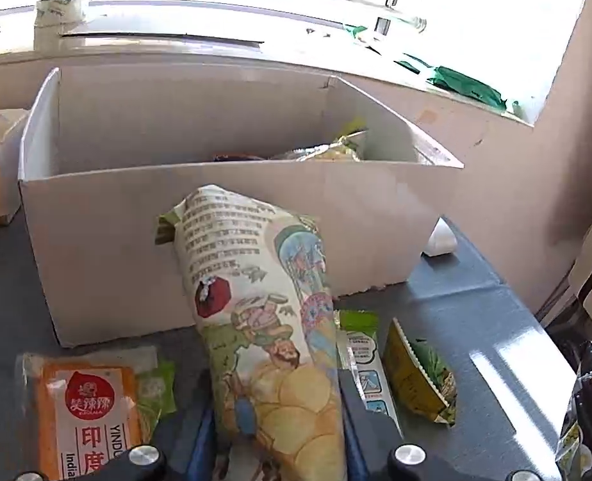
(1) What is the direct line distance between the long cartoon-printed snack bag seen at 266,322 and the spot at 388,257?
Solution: approximately 21.9cm
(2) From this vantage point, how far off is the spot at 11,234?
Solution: approximately 27.2cm
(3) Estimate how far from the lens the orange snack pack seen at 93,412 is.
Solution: approximately 15.8cm
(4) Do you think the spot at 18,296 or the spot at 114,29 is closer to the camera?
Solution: the spot at 18,296
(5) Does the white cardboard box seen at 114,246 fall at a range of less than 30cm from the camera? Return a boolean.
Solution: true
